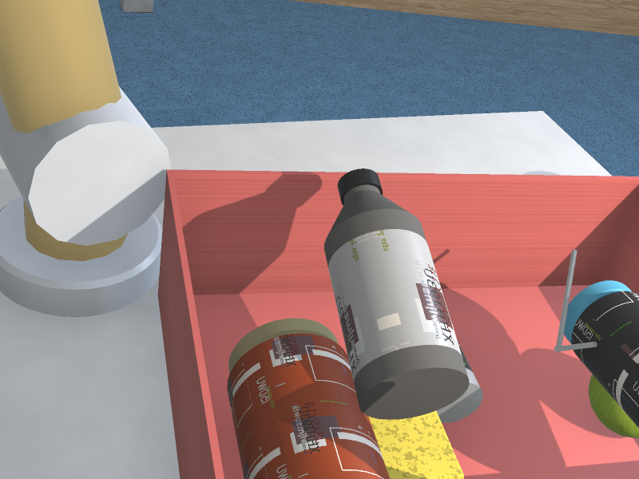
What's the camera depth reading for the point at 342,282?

548 millimetres

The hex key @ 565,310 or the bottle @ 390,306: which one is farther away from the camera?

The hex key

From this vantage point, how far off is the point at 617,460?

630 millimetres

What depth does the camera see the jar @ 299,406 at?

511 millimetres

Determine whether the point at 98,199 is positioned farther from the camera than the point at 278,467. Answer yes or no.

Yes

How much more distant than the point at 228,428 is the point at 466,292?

163 millimetres

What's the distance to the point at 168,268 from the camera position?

614 millimetres

